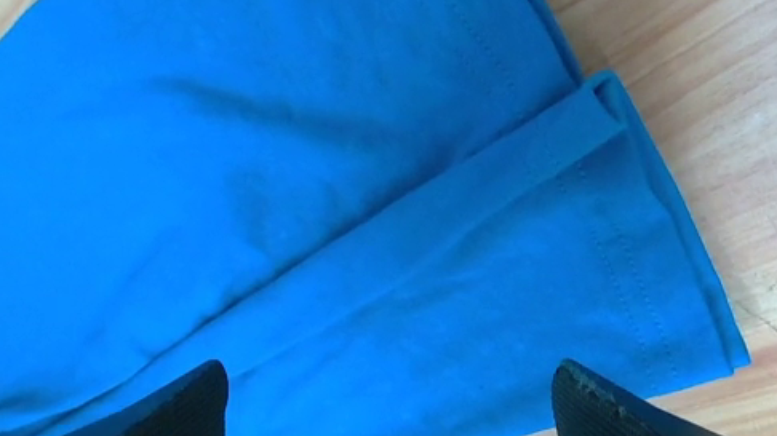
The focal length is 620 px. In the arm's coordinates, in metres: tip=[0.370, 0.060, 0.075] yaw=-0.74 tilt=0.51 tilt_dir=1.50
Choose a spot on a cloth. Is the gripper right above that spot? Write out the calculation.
Cloth: at (309, 152)
Where the gripper would land: (448, 285)
Error right in the image ≈ -0.044 m
Error up in the image ≈ 0.039 m
Image right, in the arm's axes = (cos(yaw), sin(yaw)) = (cos(-0.74), sin(-0.74)) = (0.738, -0.674)
Image up, in the arm's axes = (-sin(yaw), cos(yaw)) = (0.674, 0.738)
Move = error right × image right + error up × image up = -0.044 × (0.738, -0.674) + 0.039 × (0.674, 0.738) = (-0.006, 0.058) m
Target = tip + move = (0.370, 0.060) + (-0.006, 0.058) = (0.364, 0.118) m
Length of the move = √((-0.006)² + 0.058²) = 0.058 m
Lined up (within 0.02 m)? 0.058 ≥ 0.02, so no
